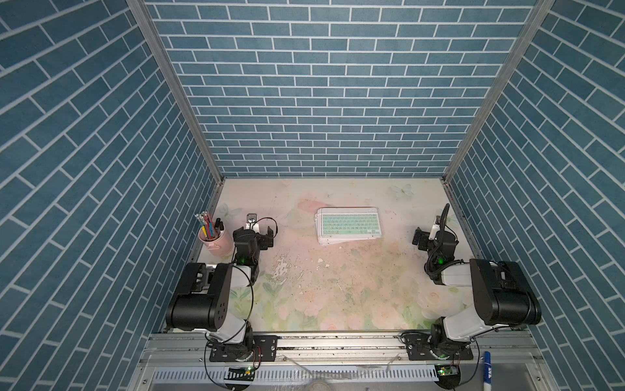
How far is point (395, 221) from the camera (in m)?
1.081
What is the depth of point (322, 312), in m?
0.826
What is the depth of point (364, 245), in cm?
99.1
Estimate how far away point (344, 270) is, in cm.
92.3
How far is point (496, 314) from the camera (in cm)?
45.6
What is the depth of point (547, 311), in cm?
71.7
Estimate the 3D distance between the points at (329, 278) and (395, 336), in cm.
28.7
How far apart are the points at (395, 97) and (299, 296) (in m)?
0.843
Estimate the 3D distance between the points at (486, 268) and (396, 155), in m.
0.755
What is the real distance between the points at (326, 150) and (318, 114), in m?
0.194
